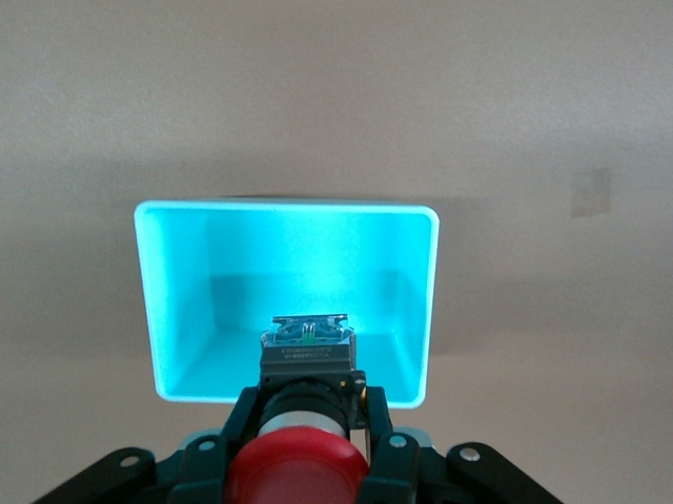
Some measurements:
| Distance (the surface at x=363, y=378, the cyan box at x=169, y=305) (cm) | 13.0 |
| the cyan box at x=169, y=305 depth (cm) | 22.5 |
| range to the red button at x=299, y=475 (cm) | 10.3 |
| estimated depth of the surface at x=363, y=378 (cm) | 14.8 |
